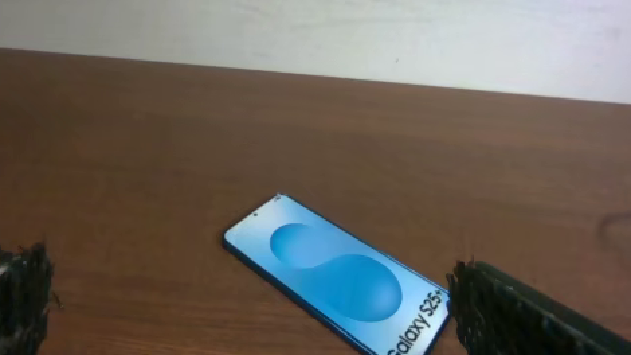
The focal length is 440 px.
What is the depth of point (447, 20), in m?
0.571
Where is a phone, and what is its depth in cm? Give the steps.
Position in the image: (356, 288)
Opposite edges: (237, 223), (434, 340)
Size in pixels = √((434 - 237)² + (340 - 223)²) = 229 px
True size ≈ 15.9 cm
Distance from the camera = focal length × true size / size in pixels = 440 × 15.9 / 229 = 30.6 cm
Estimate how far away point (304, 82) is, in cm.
60.9
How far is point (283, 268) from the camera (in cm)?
31.2
